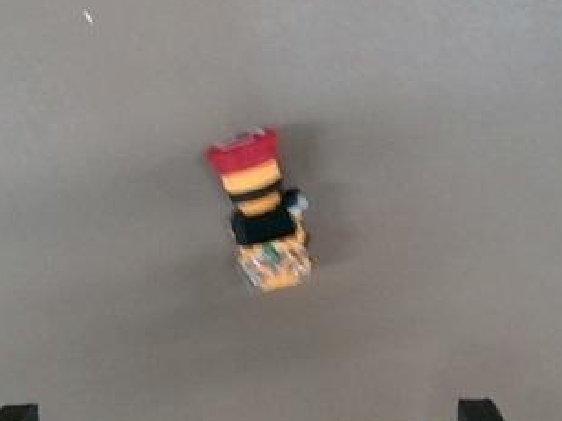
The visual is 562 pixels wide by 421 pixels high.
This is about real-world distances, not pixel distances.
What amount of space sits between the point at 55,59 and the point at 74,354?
0.554 ft

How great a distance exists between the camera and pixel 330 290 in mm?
388

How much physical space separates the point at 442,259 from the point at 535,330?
62 millimetres

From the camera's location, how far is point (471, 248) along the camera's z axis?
0.372 metres

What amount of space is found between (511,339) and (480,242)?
5.6 centimetres

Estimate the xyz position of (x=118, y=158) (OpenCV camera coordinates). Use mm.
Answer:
(-89, -29, 388)

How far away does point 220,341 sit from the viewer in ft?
1.324

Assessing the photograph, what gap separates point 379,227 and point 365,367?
0.079 metres

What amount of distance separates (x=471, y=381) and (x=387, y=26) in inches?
7.68

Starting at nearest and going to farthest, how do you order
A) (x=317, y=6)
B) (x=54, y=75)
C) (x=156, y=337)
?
(x=317, y=6)
(x=54, y=75)
(x=156, y=337)

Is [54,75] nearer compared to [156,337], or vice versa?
[54,75]

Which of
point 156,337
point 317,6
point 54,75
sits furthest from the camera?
point 156,337

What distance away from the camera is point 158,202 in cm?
39.0

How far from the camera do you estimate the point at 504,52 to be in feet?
1.139

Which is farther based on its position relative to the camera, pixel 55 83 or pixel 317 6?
pixel 55 83

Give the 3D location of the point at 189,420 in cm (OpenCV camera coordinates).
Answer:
(-5.2, 12.0, 41.7)

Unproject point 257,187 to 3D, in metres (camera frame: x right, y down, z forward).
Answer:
(-0.012, -0.012, 0.352)

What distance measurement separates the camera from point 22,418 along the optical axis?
14.6 centimetres

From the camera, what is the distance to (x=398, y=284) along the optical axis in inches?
15.05

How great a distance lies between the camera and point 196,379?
411mm

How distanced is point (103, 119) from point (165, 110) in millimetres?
35

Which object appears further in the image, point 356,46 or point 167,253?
point 167,253

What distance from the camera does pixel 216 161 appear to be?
35.1cm
